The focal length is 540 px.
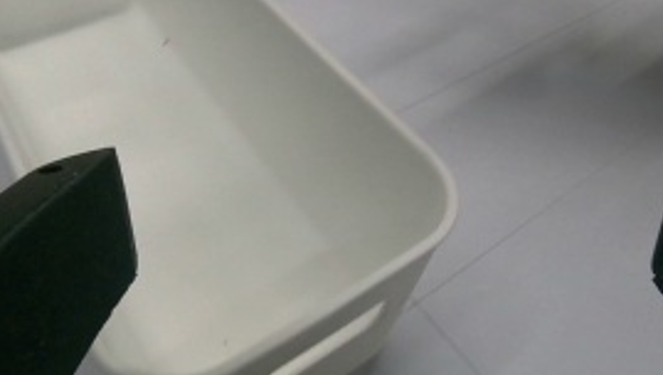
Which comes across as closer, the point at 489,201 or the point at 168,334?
the point at 168,334

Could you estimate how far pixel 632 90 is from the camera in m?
0.322

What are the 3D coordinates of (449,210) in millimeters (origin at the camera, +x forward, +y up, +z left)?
(139, -6, -31)

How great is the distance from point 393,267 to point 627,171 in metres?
0.212

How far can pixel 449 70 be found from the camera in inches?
12.64

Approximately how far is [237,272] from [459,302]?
3.78 inches

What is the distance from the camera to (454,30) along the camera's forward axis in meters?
0.346

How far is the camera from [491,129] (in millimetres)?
292

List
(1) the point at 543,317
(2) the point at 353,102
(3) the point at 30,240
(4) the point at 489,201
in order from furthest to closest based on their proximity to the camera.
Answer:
(4) the point at 489,201 > (1) the point at 543,317 > (2) the point at 353,102 > (3) the point at 30,240

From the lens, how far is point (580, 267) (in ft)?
0.790

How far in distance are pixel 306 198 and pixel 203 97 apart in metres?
0.092

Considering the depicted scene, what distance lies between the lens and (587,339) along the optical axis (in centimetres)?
21.9

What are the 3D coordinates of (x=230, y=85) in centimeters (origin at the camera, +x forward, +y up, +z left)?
(26.1, 4.8, 4.8)

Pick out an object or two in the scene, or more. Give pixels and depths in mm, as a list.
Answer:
- bin (245, 203): 250 mm

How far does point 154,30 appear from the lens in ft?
1.036

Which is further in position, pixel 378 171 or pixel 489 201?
pixel 489 201

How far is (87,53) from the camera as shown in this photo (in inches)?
12.07

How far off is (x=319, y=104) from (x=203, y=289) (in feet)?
0.303
